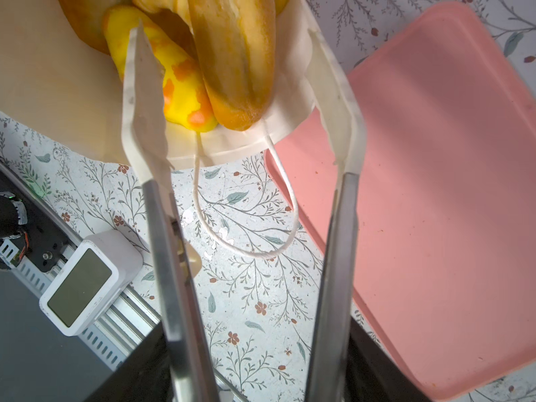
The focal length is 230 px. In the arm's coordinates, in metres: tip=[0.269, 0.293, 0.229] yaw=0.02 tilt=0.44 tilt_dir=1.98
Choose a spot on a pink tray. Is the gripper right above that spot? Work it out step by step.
Pink tray: pixel (469, 265)
Spot straight below the gripper: (284, 224)
Error right in the image ≈ 0.223 m
Error up in the image ≈ -0.041 m
Image right, in the arm's axes = (cos(yaw), sin(yaw)) = (cos(0.02), sin(0.02)) = (1.000, 0.020)
Image up, in the arm's axes = (-sin(yaw), cos(yaw)) = (-0.020, 1.000)
Move = error right × image right + error up × image up = 0.223 × (1.000, 0.020) + (-0.041) × (-0.020, 1.000) = (0.224, -0.037) m
Target = tip + move = (0.269, 0.293) + (0.224, -0.037) = (0.493, 0.256) m
Length of the move = √(0.224² + (-0.037)²) = 0.227 m
Lined up (within 0.02 m)? 0.227 ≥ 0.02, so no
